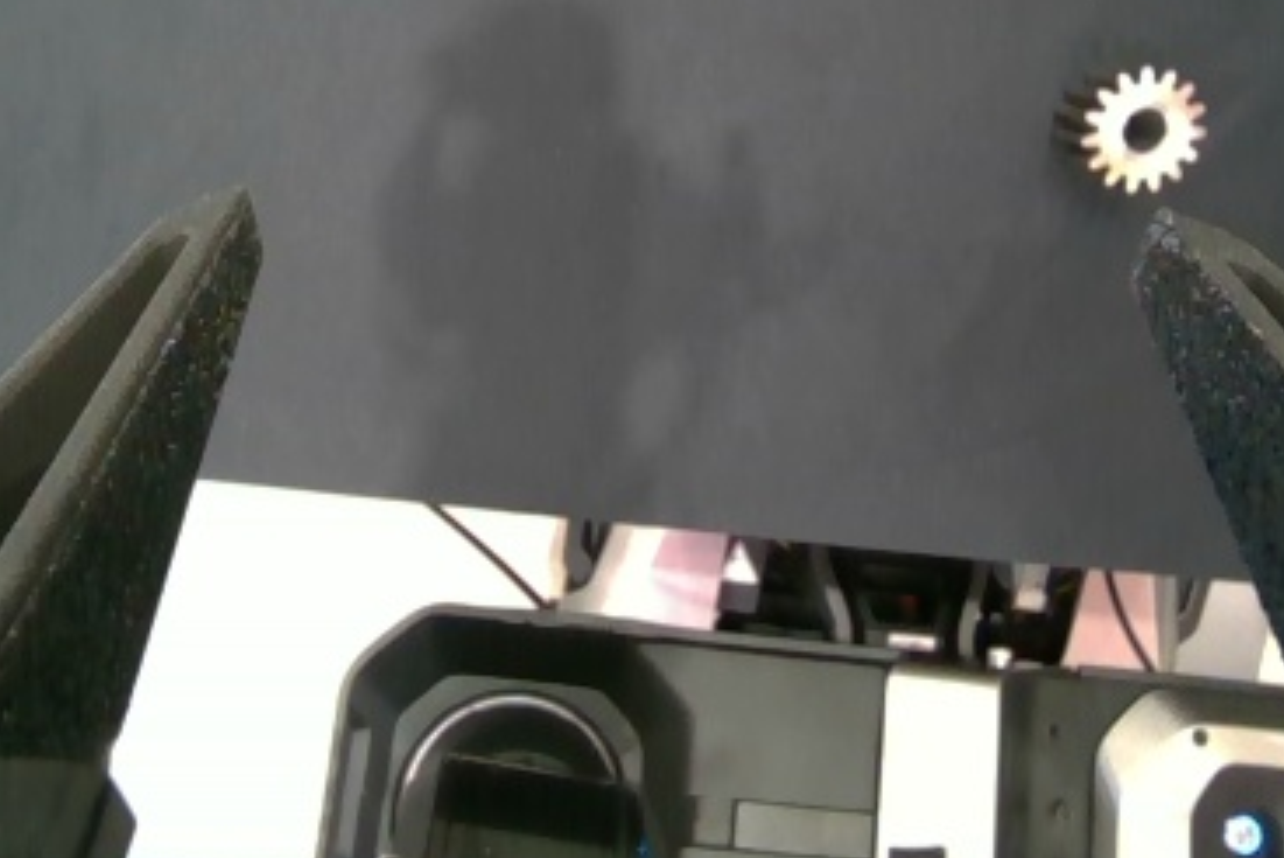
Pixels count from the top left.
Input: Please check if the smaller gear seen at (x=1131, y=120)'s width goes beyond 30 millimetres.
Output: Yep.
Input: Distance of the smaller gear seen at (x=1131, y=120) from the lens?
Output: About 390 millimetres.
